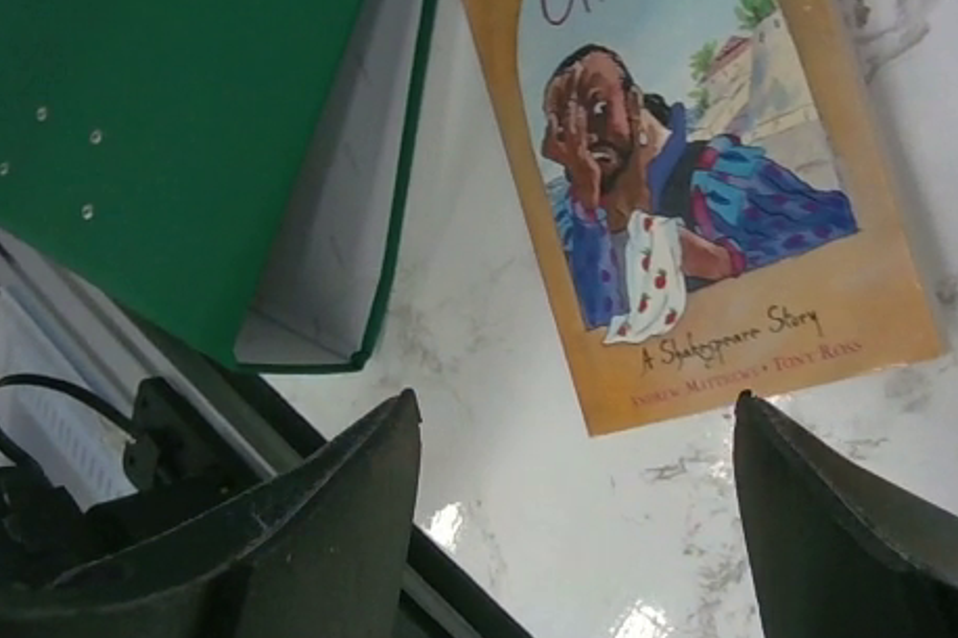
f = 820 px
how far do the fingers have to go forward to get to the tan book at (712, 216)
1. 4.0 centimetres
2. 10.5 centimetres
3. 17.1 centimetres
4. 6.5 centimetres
2
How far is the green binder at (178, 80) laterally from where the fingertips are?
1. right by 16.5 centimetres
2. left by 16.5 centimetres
2
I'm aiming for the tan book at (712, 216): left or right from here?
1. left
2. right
2
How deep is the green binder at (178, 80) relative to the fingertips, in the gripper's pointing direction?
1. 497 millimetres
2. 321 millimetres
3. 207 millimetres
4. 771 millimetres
3
